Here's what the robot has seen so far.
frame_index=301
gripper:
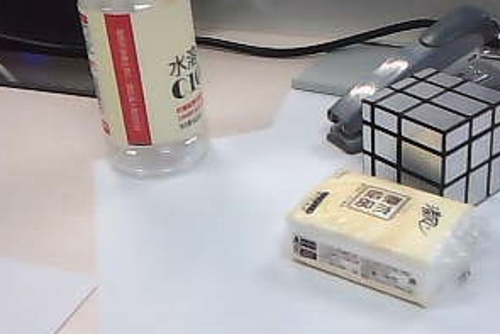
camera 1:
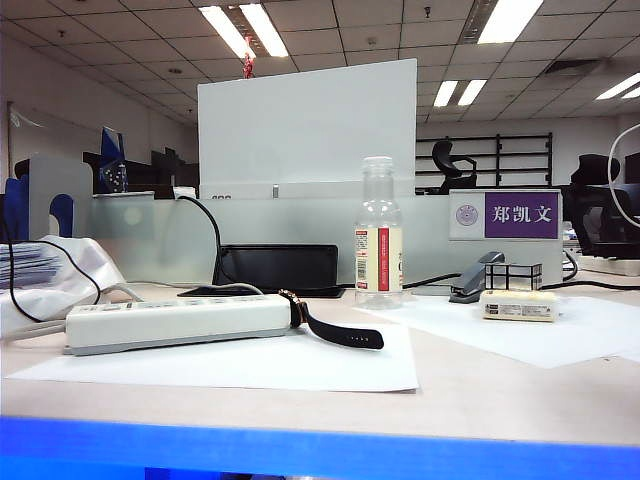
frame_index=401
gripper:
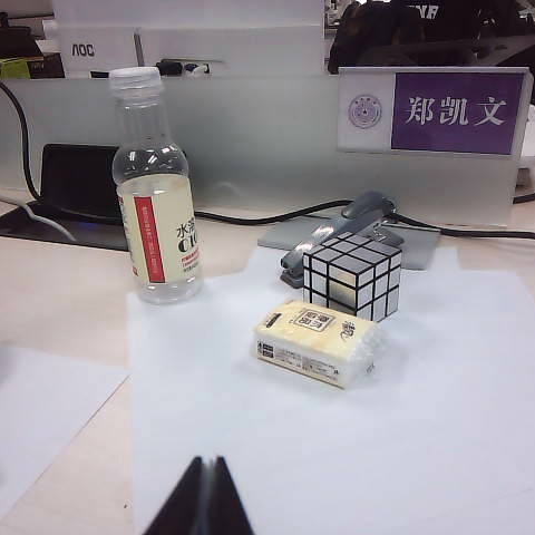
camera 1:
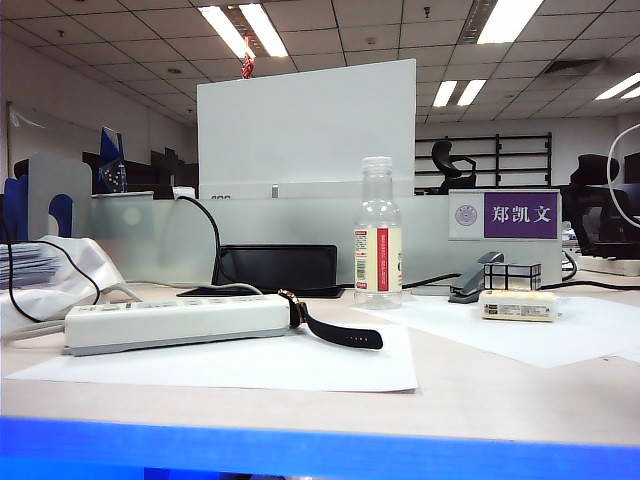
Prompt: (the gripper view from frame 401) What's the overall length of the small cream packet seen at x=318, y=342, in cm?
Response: Around 8.6 cm, longest side.

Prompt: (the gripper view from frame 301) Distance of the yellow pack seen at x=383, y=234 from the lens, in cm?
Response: About 35.7 cm.

